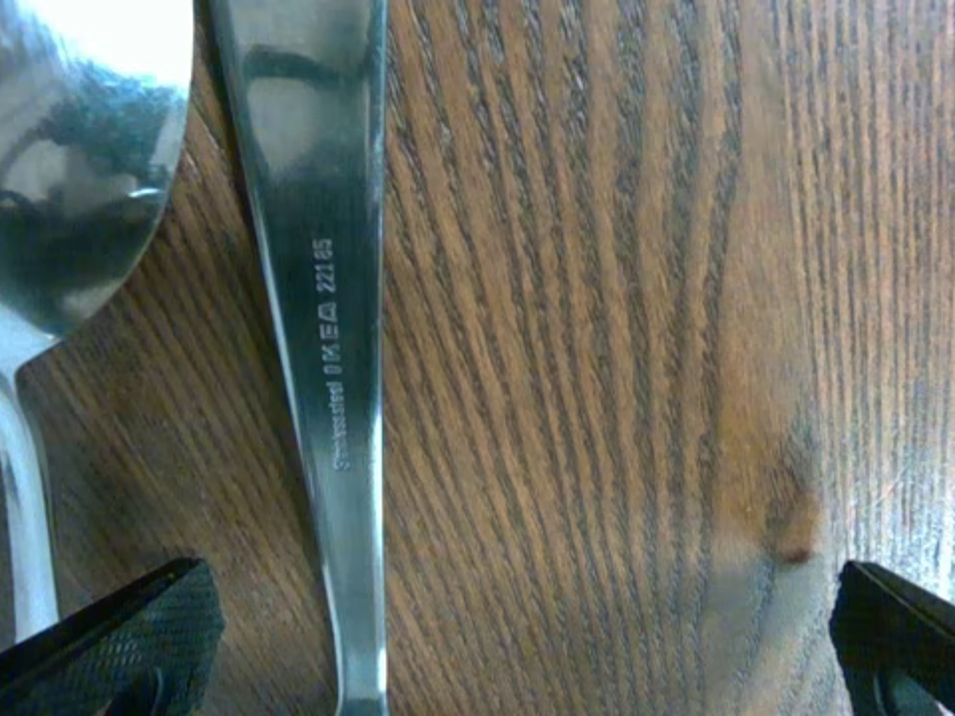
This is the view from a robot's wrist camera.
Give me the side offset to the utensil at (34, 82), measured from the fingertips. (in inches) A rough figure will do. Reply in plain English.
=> Lining my fingers up with the utensil at (34, 82) takes a sideways move of 2in left.
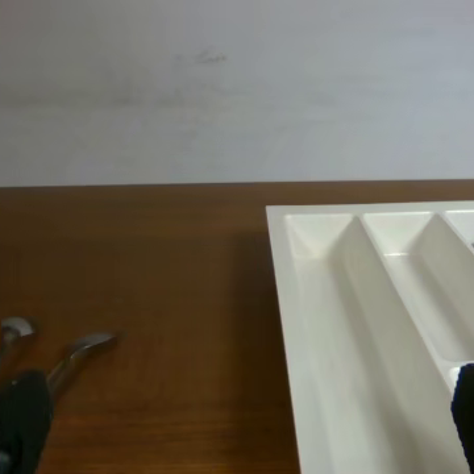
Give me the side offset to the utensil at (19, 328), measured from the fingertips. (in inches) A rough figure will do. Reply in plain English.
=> Lining my fingers up with the utensil at (19, 328) takes a sideways move of 8in left.
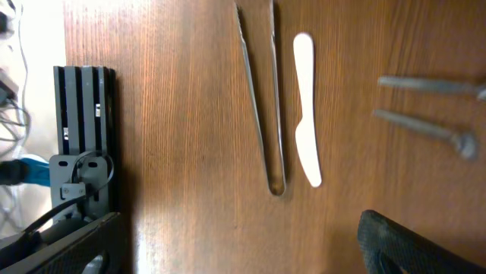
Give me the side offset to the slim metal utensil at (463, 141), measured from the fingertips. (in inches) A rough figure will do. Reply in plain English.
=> Lining my fingers up with the slim metal utensil at (463, 141) takes a sideways move of 10in right.
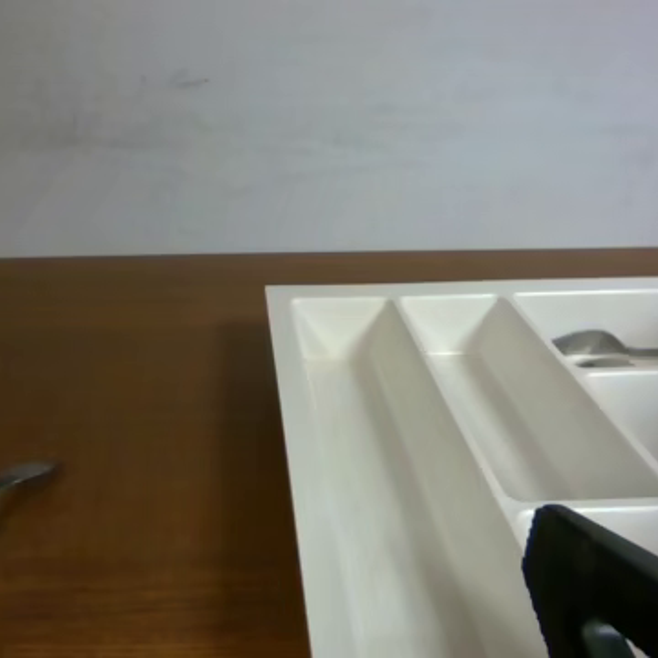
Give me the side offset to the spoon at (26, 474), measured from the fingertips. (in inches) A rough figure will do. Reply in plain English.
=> Lining my fingers up with the spoon at (26, 474) takes a sideways move of 5in left.
